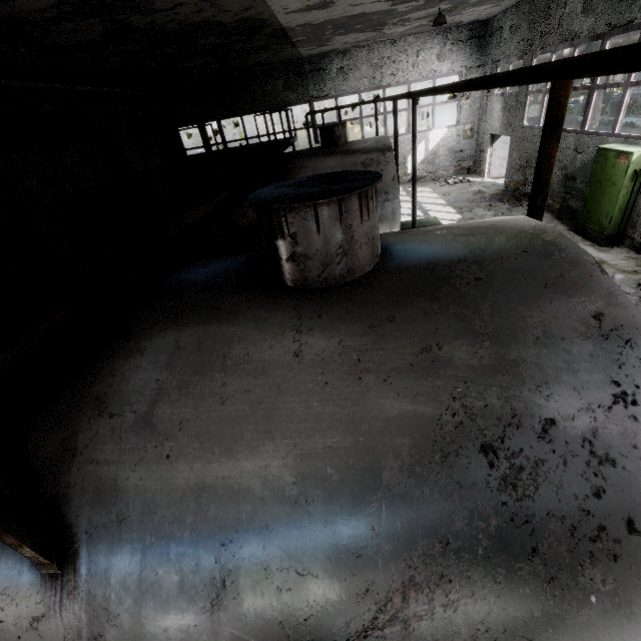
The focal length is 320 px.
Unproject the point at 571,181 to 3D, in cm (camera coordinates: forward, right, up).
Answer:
(1092, 855, 473)

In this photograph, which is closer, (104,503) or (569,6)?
(104,503)

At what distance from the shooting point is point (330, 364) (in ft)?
4.91

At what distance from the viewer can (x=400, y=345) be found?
1.48 metres

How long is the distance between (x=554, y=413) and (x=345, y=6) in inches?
488

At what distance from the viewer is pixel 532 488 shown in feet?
3.94

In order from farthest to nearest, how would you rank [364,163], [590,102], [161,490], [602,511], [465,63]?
[465,63], [590,102], [364,163], [161,490], [602,511]

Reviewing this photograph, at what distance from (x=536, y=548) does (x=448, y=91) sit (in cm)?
523

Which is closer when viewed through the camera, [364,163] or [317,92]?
[364,163]

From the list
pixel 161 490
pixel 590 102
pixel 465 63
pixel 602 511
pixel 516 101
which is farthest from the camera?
pixel 465 63

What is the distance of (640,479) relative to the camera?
1.16 meters

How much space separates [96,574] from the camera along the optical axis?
1382 millimetres

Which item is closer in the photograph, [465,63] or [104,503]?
[104,503]

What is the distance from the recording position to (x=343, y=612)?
1.24 m

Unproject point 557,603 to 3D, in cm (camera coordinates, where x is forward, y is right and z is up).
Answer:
(115, 85, -101)

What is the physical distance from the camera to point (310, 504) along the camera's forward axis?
51.0 inches

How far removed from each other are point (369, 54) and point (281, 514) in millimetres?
21014

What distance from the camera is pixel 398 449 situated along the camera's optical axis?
131 cm

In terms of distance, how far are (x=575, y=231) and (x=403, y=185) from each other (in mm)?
10968

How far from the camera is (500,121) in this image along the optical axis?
15.3 meters

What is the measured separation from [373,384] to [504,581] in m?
0.84

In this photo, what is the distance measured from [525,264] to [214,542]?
76.7 inches

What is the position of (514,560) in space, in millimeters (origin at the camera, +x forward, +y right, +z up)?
(1177, 712, -881)
